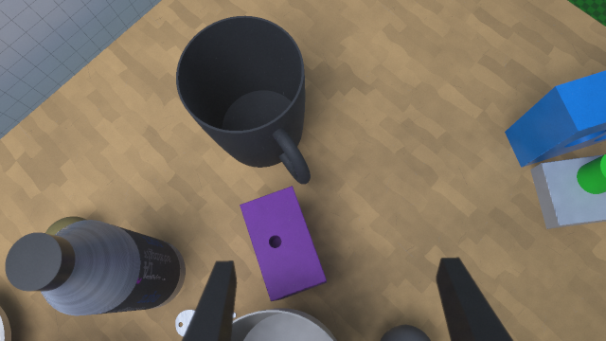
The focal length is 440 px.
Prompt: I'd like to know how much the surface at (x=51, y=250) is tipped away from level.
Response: 0 degrees.

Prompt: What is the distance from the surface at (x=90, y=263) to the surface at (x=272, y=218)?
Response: 12 centimeters.

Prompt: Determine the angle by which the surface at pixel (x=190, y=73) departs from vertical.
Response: 2 degrees.

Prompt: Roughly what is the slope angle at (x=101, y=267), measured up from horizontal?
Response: 63 degrees.

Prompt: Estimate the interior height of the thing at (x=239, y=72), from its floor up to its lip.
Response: 11 centimeters.

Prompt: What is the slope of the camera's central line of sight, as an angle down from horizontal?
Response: 74 degrees.

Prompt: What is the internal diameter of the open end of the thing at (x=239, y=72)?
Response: 9 centimeters.

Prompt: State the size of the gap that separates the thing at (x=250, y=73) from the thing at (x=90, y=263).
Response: 9 centimeters.

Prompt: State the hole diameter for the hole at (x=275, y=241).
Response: 1 centimeter.

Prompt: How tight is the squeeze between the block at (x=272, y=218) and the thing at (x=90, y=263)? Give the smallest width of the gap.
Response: 7 centimeters.

